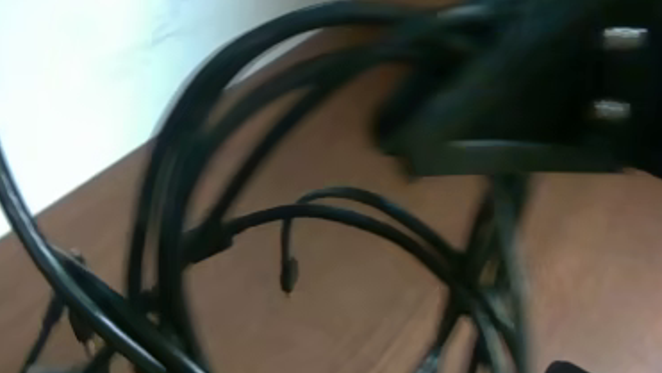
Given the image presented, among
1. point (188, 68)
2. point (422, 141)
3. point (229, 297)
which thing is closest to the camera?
point (422, 141)

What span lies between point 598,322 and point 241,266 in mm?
363

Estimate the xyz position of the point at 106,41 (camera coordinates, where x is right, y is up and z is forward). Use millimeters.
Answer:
(-255, 164, 632)

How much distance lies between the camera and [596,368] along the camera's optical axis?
56.5 cm

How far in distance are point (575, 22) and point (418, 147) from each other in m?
0.049

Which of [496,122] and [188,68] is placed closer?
[496,122]

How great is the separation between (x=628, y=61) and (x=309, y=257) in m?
0.498

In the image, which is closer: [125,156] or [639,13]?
[639,13]

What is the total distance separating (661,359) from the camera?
0.578 meters

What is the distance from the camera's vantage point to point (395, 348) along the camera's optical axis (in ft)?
1.840

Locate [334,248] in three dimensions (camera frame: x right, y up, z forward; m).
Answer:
(0.002, -0.069, 0.648)

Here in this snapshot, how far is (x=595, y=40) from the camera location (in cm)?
15.7

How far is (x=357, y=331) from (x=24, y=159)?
1.319 feet

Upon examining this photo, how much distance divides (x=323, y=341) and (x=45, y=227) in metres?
0.345

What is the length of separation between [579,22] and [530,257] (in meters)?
0.544

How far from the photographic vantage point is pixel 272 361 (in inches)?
21.23

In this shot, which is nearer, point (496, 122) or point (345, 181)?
point (496, 122)

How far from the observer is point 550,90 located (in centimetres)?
16.3

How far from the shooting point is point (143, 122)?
2.421 ft

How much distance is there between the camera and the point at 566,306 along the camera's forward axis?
61.6cm

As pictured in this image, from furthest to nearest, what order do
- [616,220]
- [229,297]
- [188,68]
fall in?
[188,68] → [616,220] → [229,297]

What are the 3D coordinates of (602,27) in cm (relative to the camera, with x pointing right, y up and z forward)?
(6.8, 4.0, 15.5)

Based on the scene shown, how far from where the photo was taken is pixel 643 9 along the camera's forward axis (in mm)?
153
